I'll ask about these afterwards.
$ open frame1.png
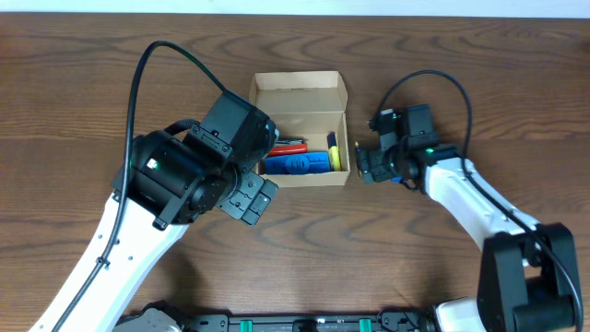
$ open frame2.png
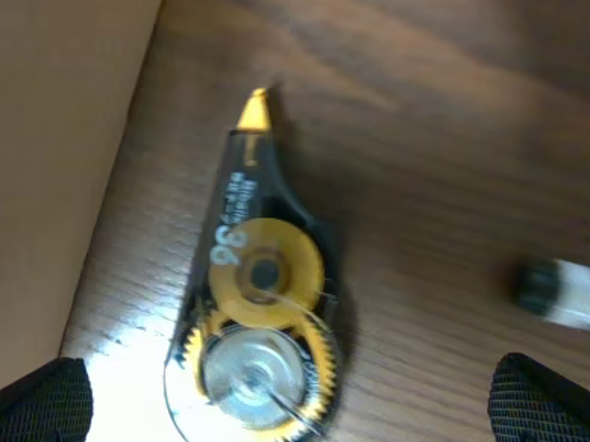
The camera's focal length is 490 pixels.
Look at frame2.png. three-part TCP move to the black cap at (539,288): Right: 6.4 centimetres, up: 0.2 centimetres and forward: 3.4 centimetres.
